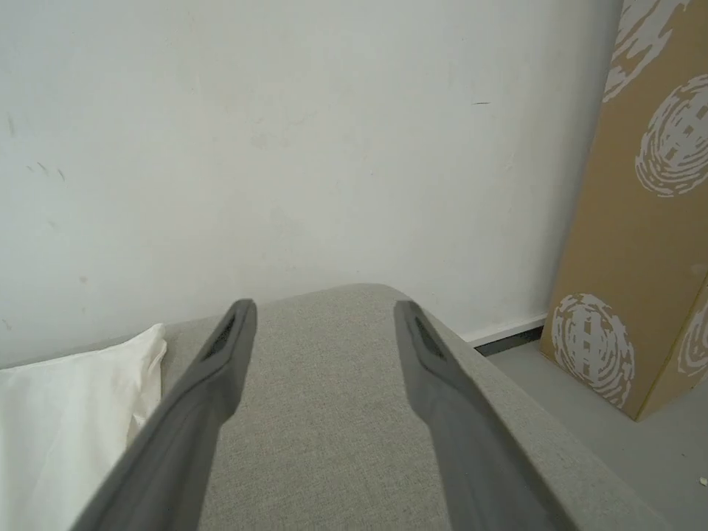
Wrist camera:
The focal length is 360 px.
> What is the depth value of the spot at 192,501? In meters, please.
The camera is 0.063 m from the spot at 192,501.
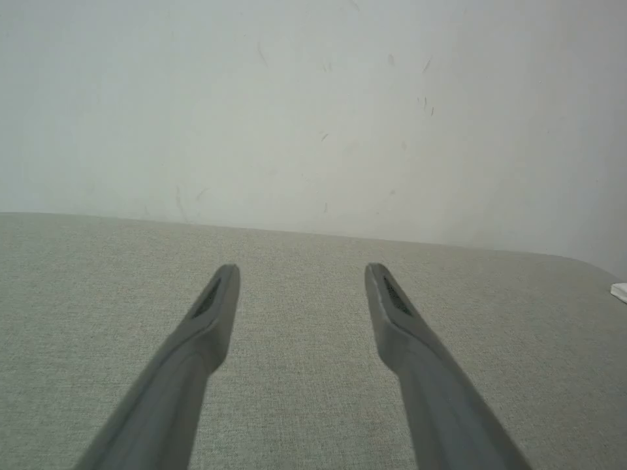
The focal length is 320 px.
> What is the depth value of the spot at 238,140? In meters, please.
The camera is 0.517 m from the spot at 238,140.
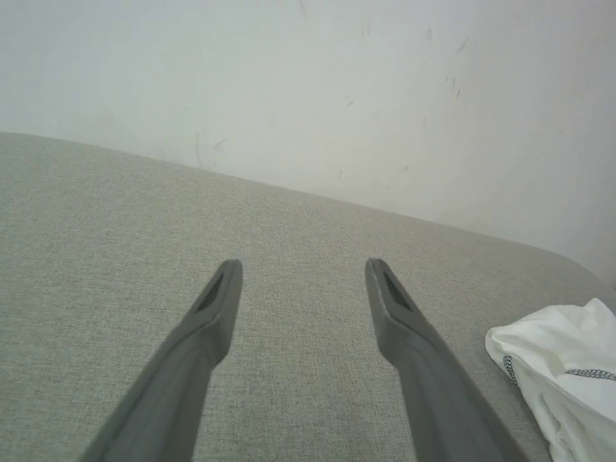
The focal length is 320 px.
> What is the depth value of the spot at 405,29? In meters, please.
The camera is 0.469 m from the spot at 405,29.
